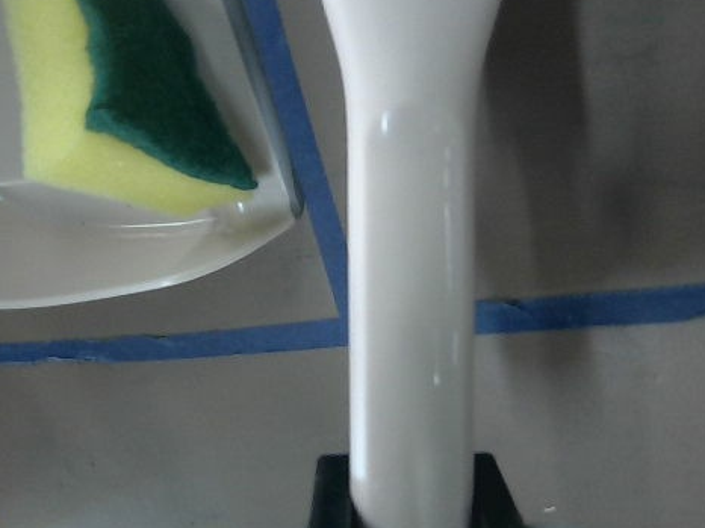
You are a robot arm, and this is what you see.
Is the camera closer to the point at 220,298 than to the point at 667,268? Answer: no
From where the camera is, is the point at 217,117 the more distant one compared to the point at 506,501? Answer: yes
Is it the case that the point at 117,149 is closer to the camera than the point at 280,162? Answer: yes
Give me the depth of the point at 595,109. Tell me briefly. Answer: 0.164 m or so.
